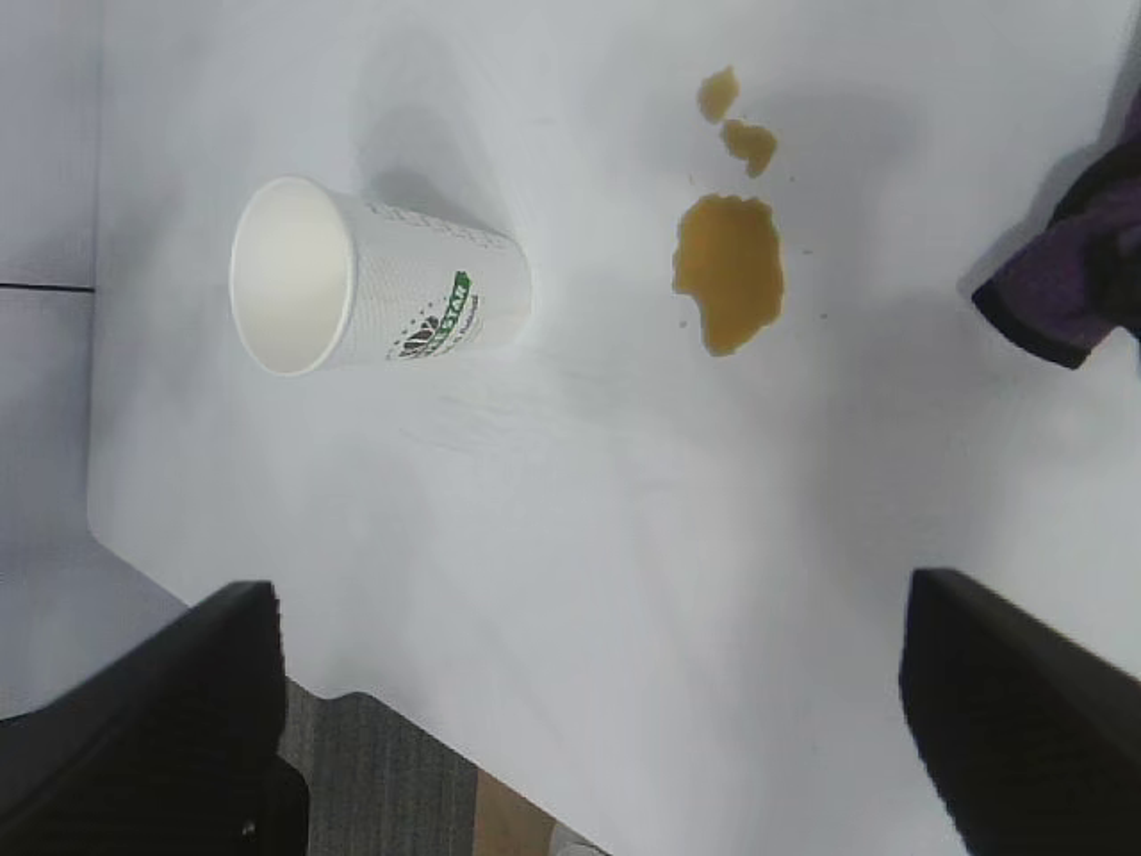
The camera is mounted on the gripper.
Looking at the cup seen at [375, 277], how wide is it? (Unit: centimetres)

approx. 6.5 cm

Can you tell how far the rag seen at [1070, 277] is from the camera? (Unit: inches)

approx. 10.2 in

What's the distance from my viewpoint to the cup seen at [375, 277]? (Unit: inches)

approx. 13.2 in

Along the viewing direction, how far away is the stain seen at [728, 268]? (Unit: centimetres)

approx. 36.4 cm

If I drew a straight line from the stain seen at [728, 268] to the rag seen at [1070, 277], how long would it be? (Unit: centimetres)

approx. 13.2 cm

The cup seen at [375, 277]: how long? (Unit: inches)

approx. 5.1 in

